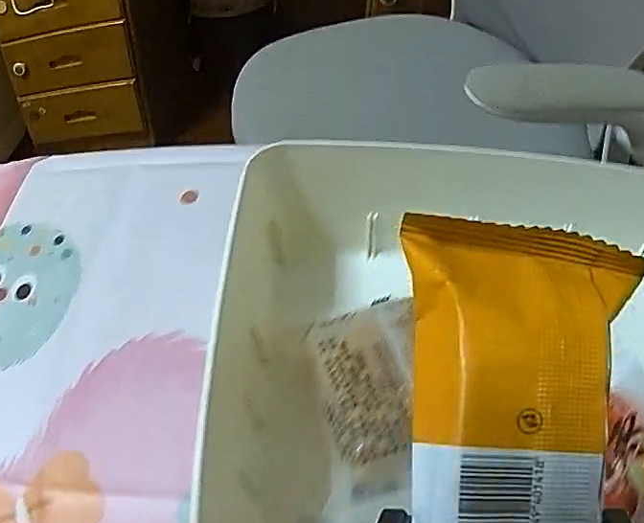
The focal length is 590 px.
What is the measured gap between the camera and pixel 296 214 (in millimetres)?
345

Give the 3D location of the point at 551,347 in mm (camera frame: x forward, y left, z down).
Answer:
(97, -40, 15)

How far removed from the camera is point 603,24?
616 mm

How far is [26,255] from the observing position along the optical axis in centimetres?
39.4

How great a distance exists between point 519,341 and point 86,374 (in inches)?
11.78

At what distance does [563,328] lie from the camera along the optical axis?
0.322 ft

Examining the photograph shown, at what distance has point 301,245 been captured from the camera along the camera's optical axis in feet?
1.179

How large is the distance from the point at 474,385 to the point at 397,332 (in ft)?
0.617

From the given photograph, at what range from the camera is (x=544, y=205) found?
0.328 meters

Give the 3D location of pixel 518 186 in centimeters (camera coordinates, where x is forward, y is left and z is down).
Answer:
(31.9, -10.8, -4.5)

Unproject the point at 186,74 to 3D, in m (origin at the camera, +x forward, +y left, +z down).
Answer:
(1.528, 0.388, -0.509)

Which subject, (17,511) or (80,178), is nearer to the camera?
(17,511)

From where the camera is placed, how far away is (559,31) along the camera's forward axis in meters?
0.693

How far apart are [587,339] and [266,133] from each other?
0.708 m

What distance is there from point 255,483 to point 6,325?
0.217m

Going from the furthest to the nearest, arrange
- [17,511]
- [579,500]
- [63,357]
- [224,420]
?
[63,357], [17,511], [224,420], [579,500]

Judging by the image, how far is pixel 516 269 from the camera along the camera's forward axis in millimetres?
104

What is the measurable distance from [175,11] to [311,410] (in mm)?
1341

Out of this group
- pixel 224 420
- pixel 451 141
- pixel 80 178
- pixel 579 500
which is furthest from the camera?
pixel 451 141

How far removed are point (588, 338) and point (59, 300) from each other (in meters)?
0.352

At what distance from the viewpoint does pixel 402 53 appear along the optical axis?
2.836ft

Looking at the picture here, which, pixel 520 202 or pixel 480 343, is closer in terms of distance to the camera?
pixel 480 343

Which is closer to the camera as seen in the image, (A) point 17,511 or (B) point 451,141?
(A) point 17,511
